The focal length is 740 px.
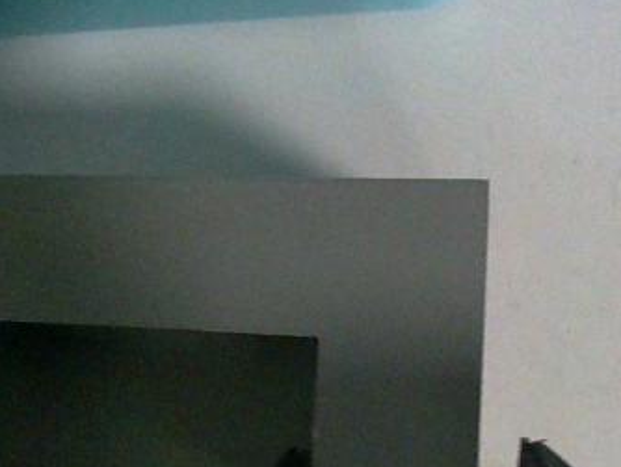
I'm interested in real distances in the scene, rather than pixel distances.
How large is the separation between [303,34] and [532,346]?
0.300 feet

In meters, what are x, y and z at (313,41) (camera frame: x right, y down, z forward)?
(0.001, -0.046, 0.183)

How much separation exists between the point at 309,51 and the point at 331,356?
112mm

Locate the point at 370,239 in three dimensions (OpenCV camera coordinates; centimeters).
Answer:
(0.7, 0.1, 8.9)

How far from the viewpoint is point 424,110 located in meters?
0.176

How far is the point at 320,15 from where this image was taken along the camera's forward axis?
7.21 inches

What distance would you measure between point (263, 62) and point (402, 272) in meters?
0.109

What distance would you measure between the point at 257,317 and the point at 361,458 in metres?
0.021

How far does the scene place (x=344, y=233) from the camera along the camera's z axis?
89 millimetres

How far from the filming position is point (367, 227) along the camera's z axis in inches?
3.51

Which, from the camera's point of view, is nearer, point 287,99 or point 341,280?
point 341,280

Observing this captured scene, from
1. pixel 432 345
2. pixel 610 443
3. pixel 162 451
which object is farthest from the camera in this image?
pixel 610 443

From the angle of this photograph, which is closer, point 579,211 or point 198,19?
point 579,211

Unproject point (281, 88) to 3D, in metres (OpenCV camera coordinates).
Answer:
(-0.007, -0.035, 0.183)

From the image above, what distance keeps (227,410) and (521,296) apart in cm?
8.2

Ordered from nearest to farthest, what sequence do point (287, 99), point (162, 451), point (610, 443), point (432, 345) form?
point (432, 345) < point (162, 451) < point (610, 443) < point (287, 99)

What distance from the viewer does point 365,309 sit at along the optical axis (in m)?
0.087

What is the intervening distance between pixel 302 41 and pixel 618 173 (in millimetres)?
80

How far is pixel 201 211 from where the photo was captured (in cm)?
9.3

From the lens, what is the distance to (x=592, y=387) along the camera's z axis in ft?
0.525

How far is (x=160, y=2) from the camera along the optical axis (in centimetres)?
17.6

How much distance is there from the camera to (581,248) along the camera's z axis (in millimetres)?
165

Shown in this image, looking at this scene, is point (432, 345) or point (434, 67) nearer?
point (432, 345)
